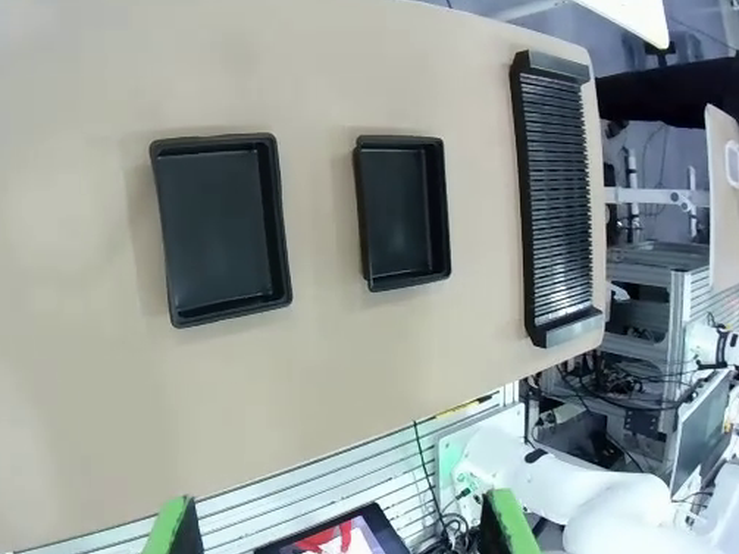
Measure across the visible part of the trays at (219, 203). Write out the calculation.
Real size: about 19.1 cm
Edges: (212, 137), (233, 317)
Size in the image = sqrt((233 - 212)^2 + (317 - 137)^2) = 181 px
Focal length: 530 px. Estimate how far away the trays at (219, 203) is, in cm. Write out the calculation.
Depth = focal length * real size / size in the image = 530 * 19.1 / 181 = 55.9 cm
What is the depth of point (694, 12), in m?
3.053
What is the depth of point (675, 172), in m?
2.794
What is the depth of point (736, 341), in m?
1.449
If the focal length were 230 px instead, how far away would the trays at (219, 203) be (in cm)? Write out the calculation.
Depth = focal length * real size / size in the image = 230 * 19.1 / 181 = 24.3 cm
